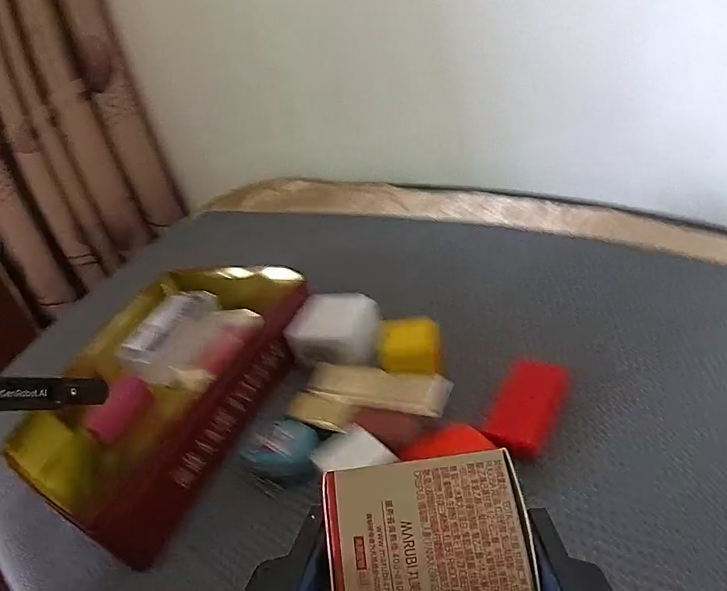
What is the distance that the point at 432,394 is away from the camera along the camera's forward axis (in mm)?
266

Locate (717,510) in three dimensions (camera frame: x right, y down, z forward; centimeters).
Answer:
(17.3, 9.8, 17.1)

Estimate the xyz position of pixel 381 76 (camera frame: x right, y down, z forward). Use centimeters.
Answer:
(1.4, -27.2, 55.2)

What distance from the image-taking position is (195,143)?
0.865 metres

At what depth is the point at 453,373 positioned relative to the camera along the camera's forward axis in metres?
0.304

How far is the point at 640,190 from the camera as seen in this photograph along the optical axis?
0.431 m

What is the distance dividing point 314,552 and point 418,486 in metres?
0.028

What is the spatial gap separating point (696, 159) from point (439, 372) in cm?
33.8

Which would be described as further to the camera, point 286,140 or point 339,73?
point 286,140

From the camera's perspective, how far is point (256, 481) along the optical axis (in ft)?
0.895

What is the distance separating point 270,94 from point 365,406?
56.9cm

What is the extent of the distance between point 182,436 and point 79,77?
902mm

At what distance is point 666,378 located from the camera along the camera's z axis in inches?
9.82

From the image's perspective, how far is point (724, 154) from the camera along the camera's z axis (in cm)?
34.8

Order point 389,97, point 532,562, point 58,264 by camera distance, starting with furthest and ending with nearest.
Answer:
1. point 58,264
2. point 389,97
3. point 532,562

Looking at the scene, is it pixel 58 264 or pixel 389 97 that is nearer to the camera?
pixel 389 97

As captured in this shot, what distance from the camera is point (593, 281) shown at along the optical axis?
34.8 centimetres

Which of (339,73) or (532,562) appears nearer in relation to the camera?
(532,562)

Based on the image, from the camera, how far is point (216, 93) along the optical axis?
744 millimetres

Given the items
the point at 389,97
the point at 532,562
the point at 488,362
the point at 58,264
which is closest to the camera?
the point at 532,562

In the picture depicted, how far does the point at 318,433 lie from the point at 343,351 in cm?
6.7

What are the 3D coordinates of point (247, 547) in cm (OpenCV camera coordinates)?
(-6.8, 13.5, 23.5)

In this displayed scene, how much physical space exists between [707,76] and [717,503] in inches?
14.48
